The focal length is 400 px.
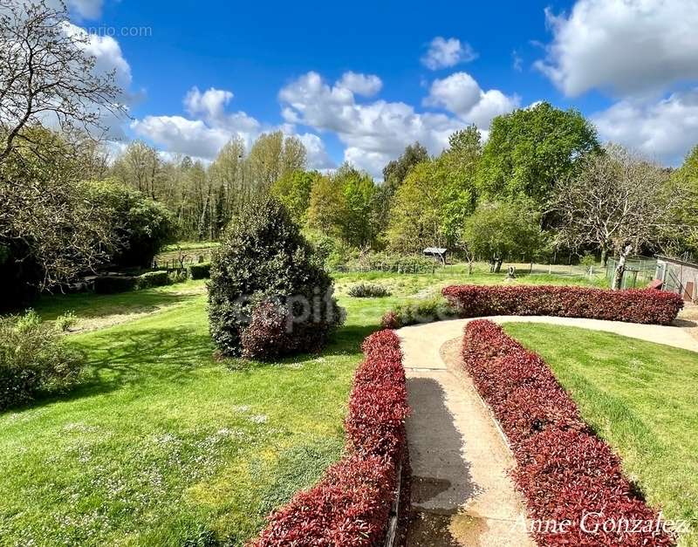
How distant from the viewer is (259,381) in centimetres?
859

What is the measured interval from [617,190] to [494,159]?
19833 millimetres

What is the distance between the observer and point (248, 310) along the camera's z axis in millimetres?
9828

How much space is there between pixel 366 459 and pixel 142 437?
11.8ft

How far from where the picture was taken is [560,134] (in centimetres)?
3575

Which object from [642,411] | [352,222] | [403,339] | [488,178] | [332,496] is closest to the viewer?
[332,496]

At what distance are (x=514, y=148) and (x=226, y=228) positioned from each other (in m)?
35.0

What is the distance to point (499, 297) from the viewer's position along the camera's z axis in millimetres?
15195

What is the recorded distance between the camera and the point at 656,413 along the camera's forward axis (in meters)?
7.28

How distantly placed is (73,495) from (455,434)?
5.49 m

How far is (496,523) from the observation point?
4766 mm

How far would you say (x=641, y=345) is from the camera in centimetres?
1134

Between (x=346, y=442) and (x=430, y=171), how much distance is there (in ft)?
127

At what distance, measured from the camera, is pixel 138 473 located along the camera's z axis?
5.18 meters

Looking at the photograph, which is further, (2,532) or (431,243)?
(431,243)

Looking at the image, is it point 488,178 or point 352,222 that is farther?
point 352,222

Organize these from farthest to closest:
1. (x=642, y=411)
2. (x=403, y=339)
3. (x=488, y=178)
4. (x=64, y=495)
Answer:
(x=488, y=178)
(x=403, y=339)
(x=642, y=411)
(x=64, y=495)

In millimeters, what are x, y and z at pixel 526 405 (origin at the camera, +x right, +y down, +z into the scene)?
(2754, 2044, 6234)

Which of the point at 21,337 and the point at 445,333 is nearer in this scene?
the point at 21,337

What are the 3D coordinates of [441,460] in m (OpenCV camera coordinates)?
(1.40, 2.83, 6.10)

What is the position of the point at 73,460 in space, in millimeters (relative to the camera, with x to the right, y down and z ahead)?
(-3719, 2522, 5430)

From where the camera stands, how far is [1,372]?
796 centimetres

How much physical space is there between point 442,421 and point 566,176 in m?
33.5
